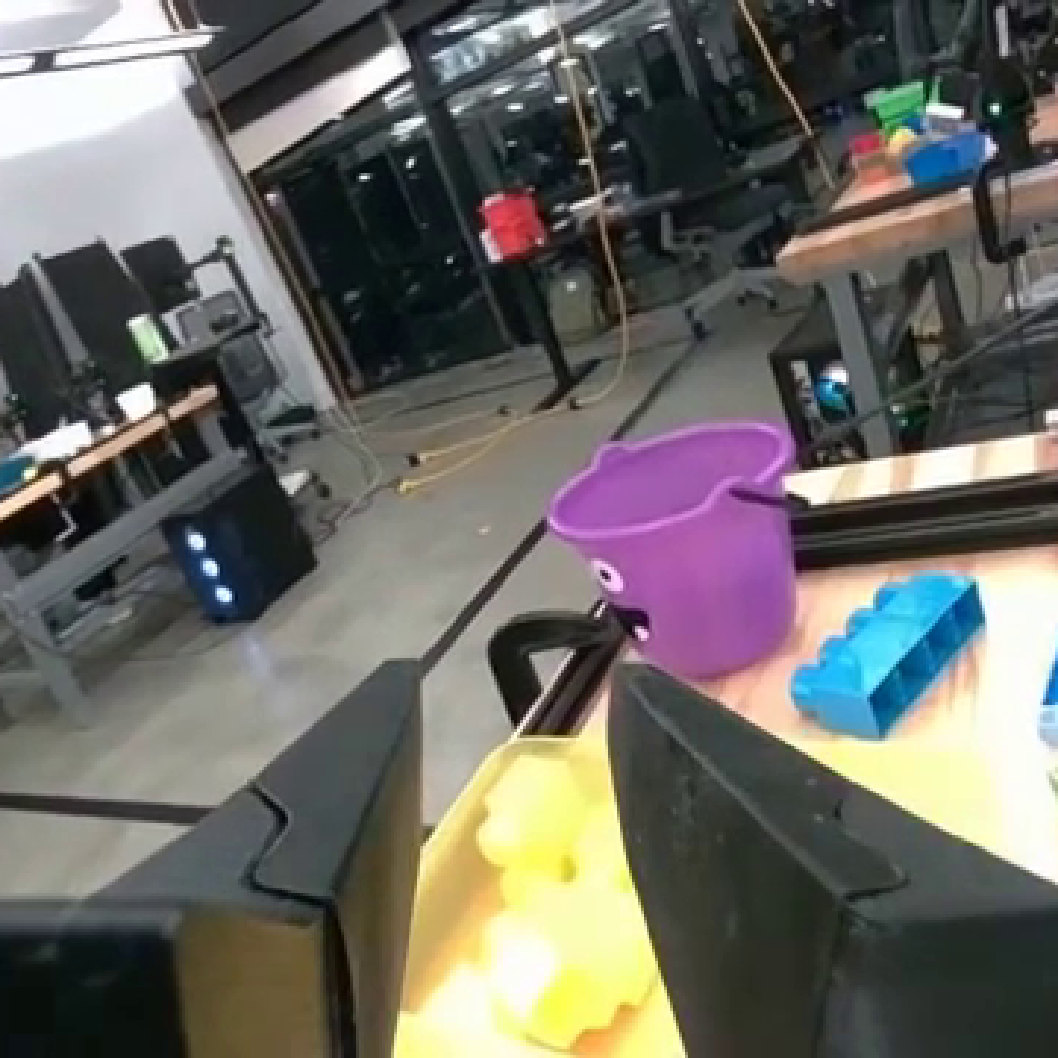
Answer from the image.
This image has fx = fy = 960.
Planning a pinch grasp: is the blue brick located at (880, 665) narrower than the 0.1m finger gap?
yes
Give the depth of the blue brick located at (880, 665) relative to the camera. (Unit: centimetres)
53.9
